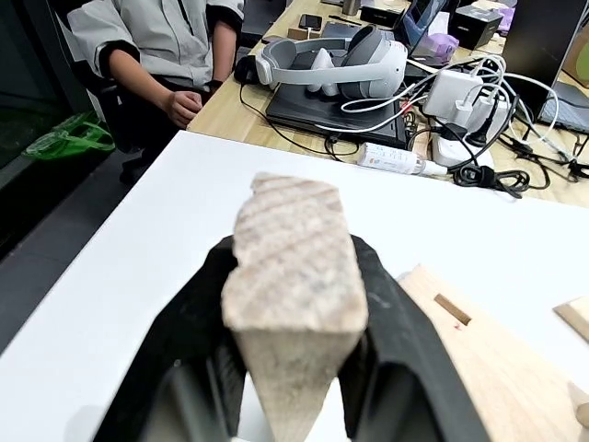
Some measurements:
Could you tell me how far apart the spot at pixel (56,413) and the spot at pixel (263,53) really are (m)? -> roughly 0.62 m
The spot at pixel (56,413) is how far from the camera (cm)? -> The depth is 21 cm.
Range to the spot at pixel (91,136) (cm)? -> About 144 cm from the camera.
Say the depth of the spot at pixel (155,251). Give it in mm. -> Roughly 316 mm from the viewpoint.
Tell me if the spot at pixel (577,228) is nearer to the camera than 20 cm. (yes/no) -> no
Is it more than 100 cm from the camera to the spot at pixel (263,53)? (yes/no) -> no
